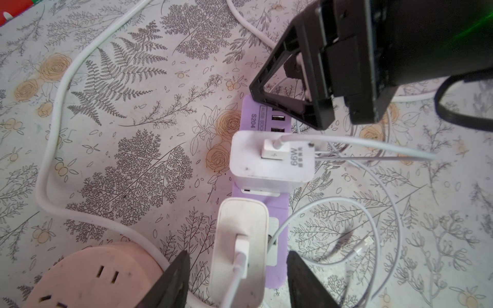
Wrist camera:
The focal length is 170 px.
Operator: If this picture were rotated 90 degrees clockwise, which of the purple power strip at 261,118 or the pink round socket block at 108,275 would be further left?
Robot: the pink round socket block
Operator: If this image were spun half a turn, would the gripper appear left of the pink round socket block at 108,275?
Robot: yes
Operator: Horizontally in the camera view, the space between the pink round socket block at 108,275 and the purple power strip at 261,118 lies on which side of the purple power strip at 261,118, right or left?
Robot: left
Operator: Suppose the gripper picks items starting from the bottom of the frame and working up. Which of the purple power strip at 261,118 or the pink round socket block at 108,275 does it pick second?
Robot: the purple power strip
